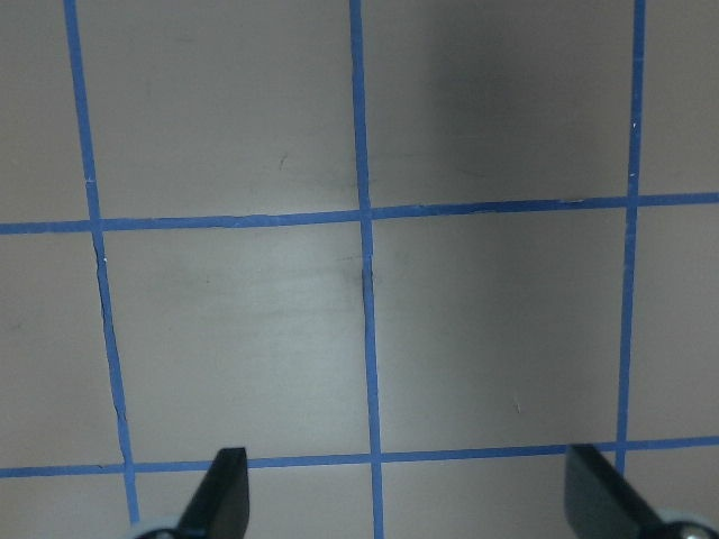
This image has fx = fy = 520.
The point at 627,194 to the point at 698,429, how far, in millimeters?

About 246 millimeters, straight-line.

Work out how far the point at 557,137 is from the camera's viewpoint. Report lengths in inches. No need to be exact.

Its depth is about 18 inches.

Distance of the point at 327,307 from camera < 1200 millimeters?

yes

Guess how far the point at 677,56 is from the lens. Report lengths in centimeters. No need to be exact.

It's about 45 centimeters away.

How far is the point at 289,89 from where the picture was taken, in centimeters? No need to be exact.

45 centimeters.

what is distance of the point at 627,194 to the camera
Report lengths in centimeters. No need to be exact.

Around 47 centimeters.

